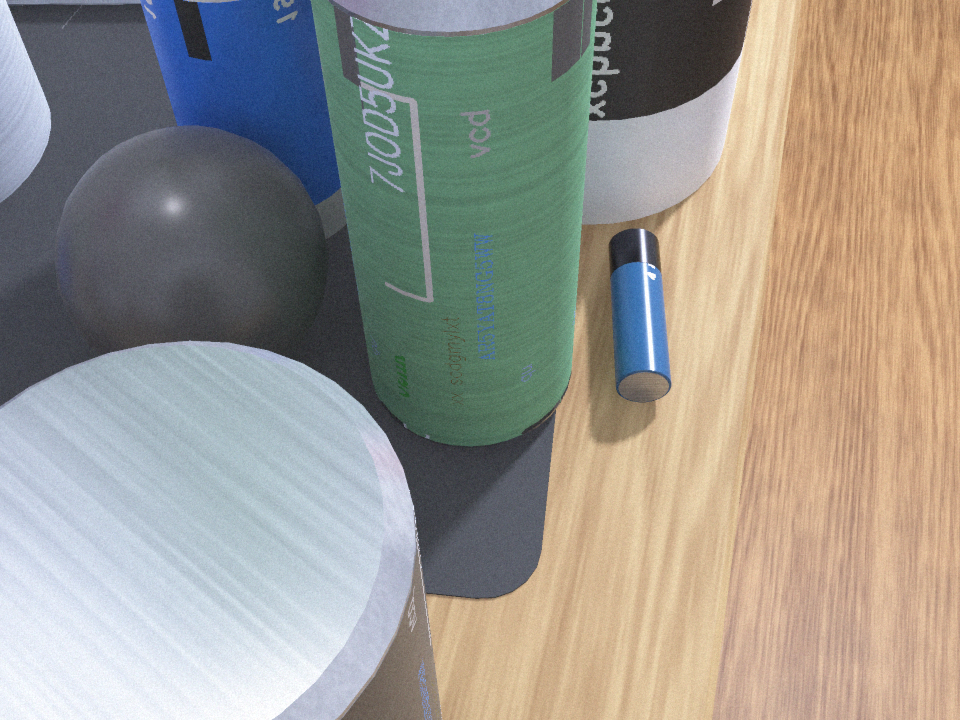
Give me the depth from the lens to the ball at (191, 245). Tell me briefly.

I'd say 10.2 in.

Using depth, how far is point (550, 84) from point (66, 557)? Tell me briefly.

Just about 4.5 in.

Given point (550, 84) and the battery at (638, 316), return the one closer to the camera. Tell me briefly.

Pretty sure it's point (550, 84).

